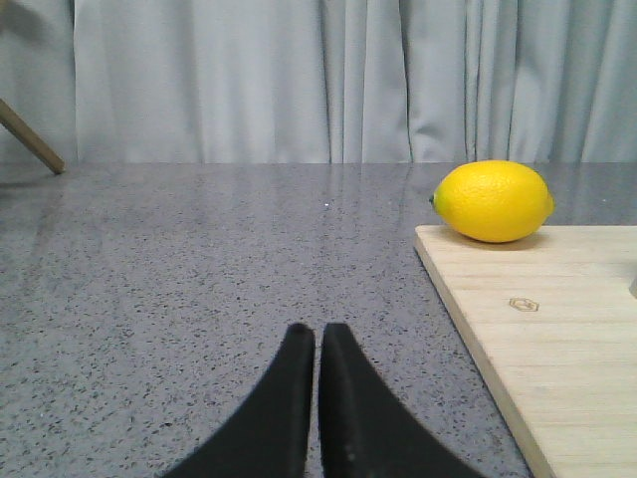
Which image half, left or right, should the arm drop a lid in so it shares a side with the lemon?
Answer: right
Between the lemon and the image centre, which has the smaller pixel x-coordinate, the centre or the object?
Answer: the centre
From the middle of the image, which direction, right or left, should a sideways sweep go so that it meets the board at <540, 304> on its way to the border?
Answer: right
